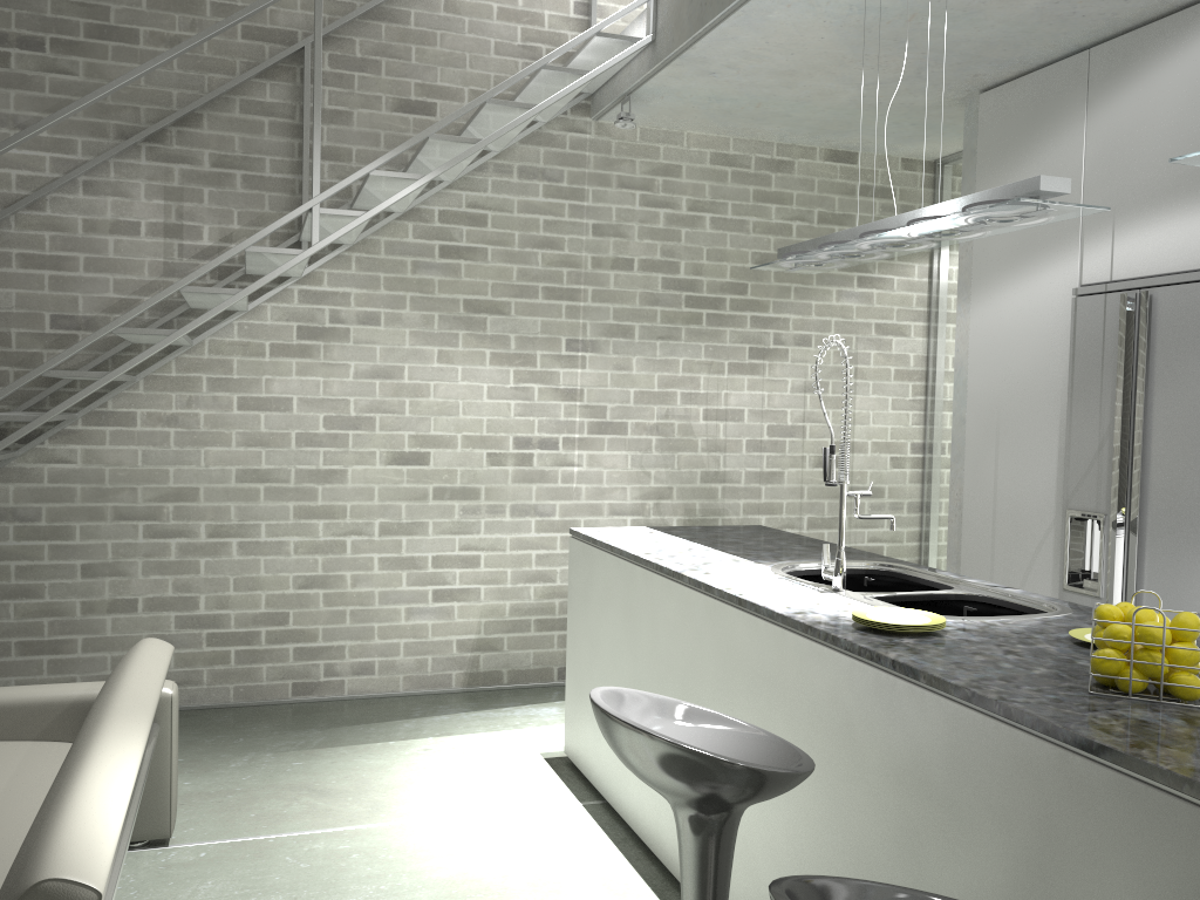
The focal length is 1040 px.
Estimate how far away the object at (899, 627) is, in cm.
249.1
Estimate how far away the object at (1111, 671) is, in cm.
199.8
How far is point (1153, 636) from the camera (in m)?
1.90
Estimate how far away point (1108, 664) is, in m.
1.93
